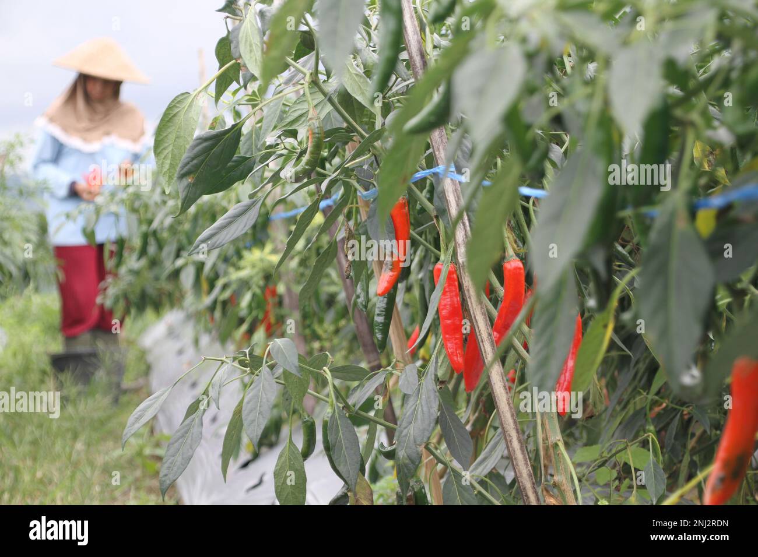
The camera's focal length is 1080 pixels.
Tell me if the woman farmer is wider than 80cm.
no
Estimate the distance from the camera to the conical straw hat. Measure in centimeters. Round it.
about 489cm
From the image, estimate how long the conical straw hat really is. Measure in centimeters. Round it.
about 40cm
